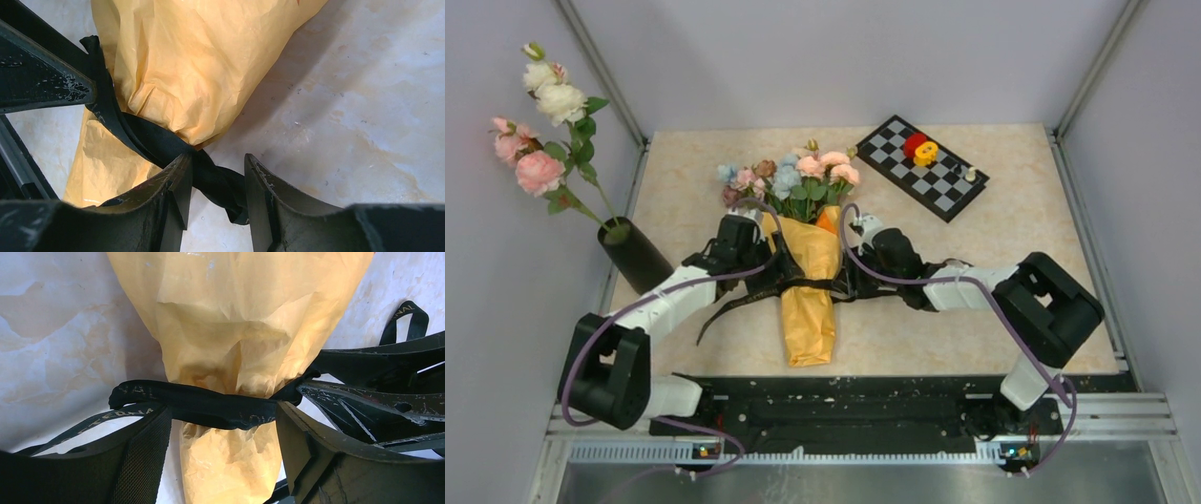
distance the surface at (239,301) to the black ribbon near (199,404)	0.070 meters
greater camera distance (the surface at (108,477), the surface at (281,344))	the surface at (281,344)
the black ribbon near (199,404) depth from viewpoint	0.147 meters
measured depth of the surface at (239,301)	0.109 meters
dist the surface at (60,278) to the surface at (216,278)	0.098 meters
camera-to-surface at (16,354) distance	0.133 meters
